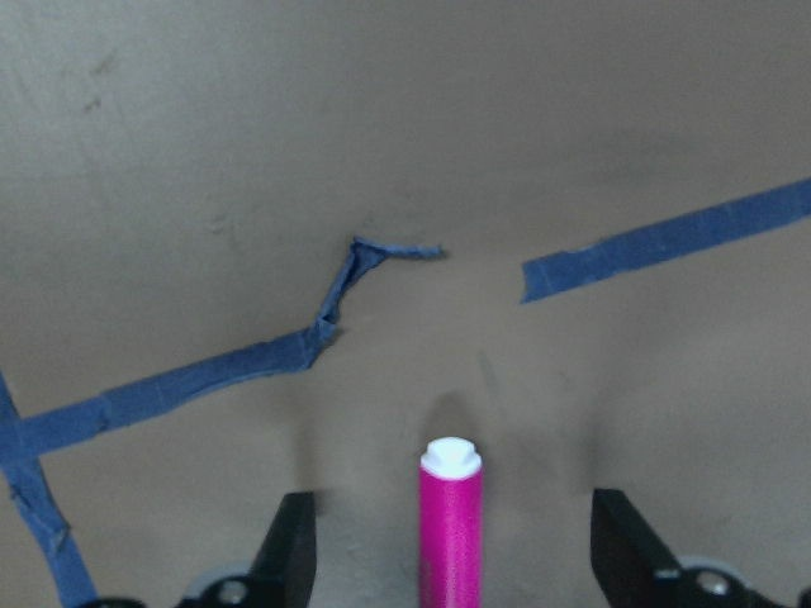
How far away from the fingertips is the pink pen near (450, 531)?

0.6 in

